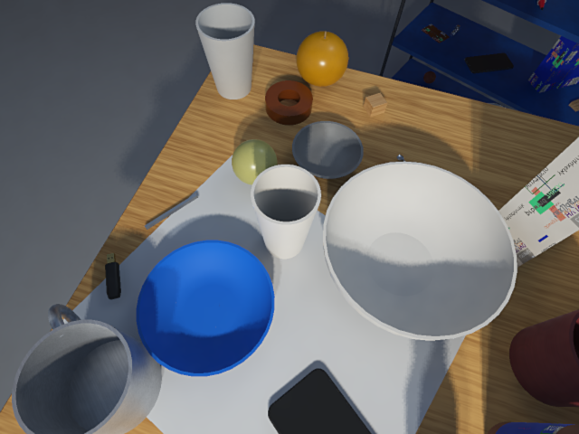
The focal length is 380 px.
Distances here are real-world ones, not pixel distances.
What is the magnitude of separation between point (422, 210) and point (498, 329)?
6.07 inches

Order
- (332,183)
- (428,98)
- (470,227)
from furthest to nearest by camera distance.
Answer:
(428,98) → (332,183) → (470,227)

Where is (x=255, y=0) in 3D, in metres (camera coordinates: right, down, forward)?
(-0.161, -1.029, 1.791)

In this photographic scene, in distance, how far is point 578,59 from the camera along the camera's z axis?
1096 millimetres

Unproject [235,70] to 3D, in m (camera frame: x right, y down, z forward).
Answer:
(-0.072, -0.195, 0.505)

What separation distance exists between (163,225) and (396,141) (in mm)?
332

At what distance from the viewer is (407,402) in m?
0.376

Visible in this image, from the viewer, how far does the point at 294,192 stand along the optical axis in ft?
1.316

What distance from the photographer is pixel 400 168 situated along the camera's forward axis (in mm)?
431

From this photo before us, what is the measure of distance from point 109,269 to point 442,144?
45.8 centimetres

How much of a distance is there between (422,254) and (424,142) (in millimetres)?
174

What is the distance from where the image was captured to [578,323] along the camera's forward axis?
1.228 feet

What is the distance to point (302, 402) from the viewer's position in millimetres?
366

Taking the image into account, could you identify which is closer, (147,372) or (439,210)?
(147,372)

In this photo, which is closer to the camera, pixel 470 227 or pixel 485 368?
pixel 485 368

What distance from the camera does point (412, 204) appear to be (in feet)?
1.500

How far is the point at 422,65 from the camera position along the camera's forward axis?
1.593 metres

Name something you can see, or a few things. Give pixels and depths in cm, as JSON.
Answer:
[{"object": "block", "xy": [374, 105], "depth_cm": 53.1}, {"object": "cup", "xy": [285, 203], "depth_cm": 42.3}]
